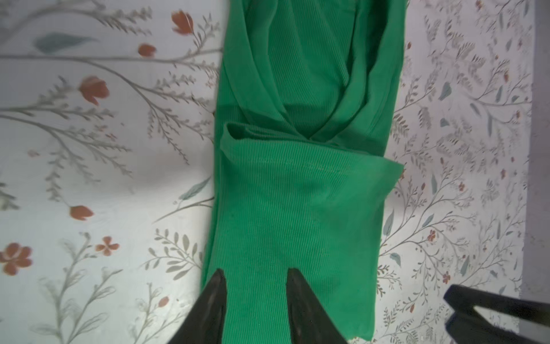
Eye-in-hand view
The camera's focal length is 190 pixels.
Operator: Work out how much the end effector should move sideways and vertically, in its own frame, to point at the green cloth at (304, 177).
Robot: 3.1 centimeters to the right / 2.4 centimeters up
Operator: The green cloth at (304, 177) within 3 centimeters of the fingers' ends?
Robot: nope
